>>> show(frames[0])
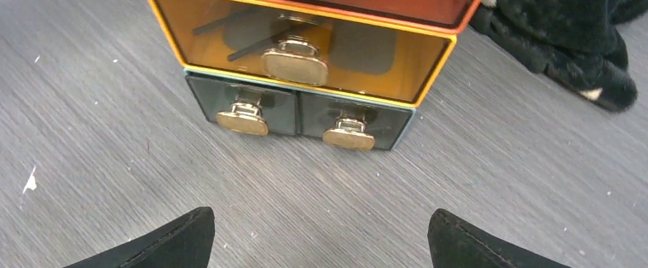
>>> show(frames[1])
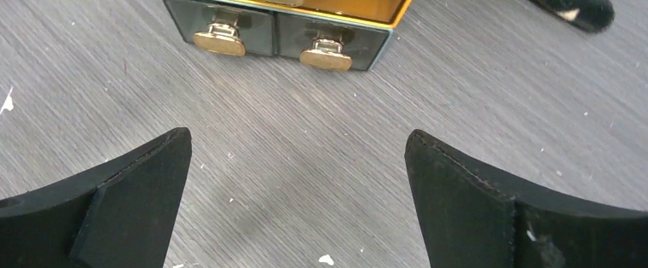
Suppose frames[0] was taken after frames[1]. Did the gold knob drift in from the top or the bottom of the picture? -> The top.
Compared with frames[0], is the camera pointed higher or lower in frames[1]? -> Lower.
